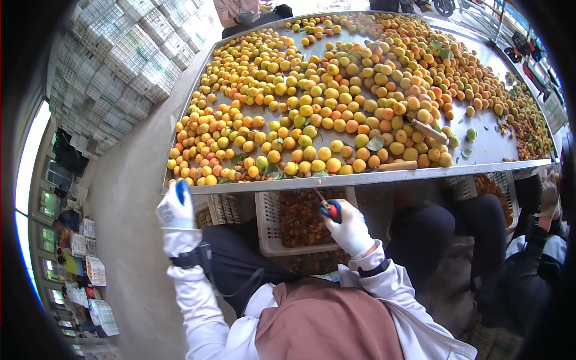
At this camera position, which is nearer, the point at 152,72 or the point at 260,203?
the point at 260,203

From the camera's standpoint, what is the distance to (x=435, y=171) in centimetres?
37.3

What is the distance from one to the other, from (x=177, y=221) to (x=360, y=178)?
426 millimetres

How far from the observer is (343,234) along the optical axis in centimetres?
34.6

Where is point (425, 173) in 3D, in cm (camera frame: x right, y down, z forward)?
(32.7, -1.5, 37.6)

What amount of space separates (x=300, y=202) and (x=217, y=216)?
0.386 meters

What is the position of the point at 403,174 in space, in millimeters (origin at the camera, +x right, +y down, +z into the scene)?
(267, -13, 400)

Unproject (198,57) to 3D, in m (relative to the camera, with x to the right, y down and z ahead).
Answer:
(-1.245, -1.567, 1.727)

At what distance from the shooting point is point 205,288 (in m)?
0.329

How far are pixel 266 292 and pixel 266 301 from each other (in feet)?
0.085

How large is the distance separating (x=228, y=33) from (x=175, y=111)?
2.195ft

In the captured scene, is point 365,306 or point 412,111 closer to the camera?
point 365,306

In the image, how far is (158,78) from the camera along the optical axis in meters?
1.360

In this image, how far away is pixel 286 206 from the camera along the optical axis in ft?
2.823

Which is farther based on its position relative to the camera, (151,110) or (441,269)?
(151,110)

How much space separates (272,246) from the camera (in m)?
0.696

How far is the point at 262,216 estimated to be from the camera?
2.177 feet

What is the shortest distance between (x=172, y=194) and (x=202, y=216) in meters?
0.764

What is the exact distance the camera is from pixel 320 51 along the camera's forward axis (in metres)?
0.697

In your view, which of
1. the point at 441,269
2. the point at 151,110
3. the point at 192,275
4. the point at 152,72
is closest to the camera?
the point at 192,275

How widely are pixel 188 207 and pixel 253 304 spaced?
31.0cm

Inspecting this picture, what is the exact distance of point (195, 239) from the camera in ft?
1.196

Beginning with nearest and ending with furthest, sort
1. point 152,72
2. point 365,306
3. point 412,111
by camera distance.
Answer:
point 365,306
point 412,111
point 152,72
